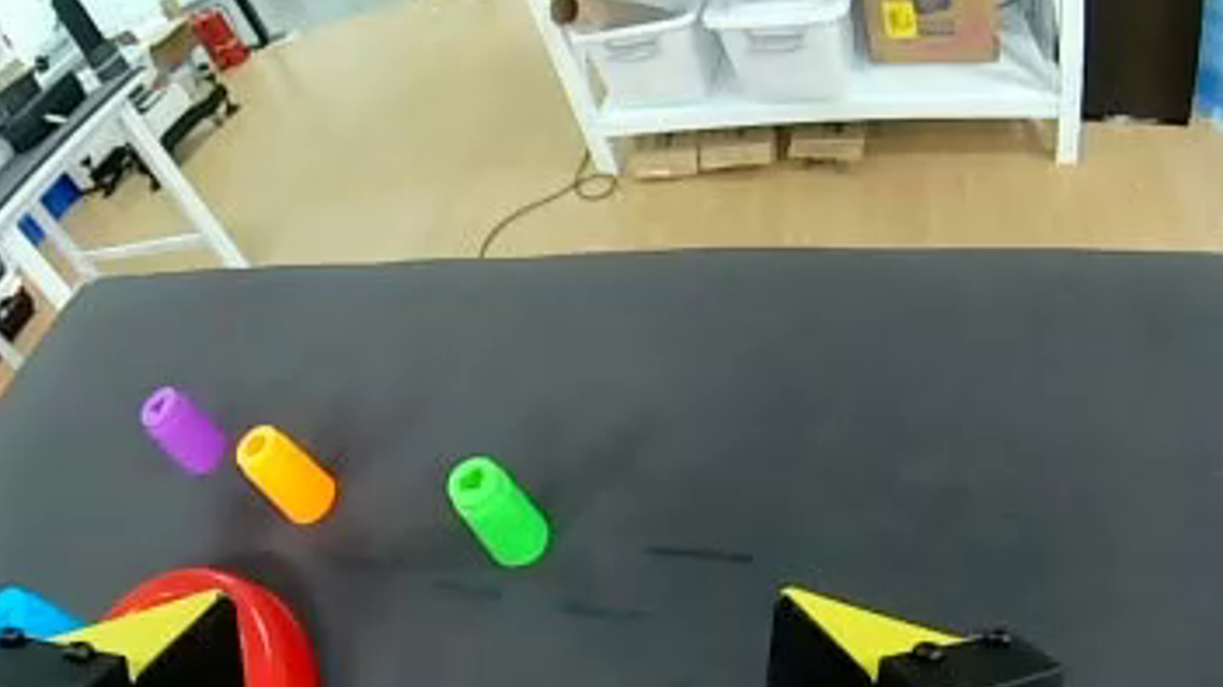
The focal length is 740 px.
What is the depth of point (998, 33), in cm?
118.0
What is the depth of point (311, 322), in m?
0.51
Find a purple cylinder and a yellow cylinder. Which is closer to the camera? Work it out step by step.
Purple cylinder: pixel (172, 420), depth ~ 42.0 cm
Yellow cylinder: pixel (287, 476), depth ~ 36.8 cm
Depths: 36.8 < 42.0
Closer to the camera: yellow cylinder
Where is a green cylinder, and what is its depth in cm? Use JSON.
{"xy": [489, 500], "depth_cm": 29.3}
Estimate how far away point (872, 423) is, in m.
0.30
